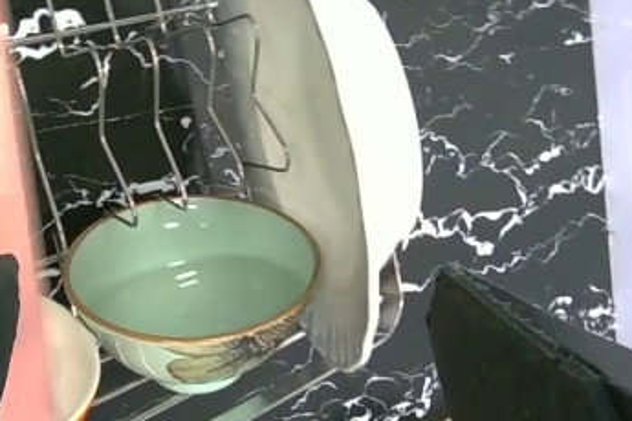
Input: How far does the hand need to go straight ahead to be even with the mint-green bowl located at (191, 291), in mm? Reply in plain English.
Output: Approximately 103 millimetres.
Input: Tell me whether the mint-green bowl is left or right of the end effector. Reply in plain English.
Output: Left for the mint-green bowl.
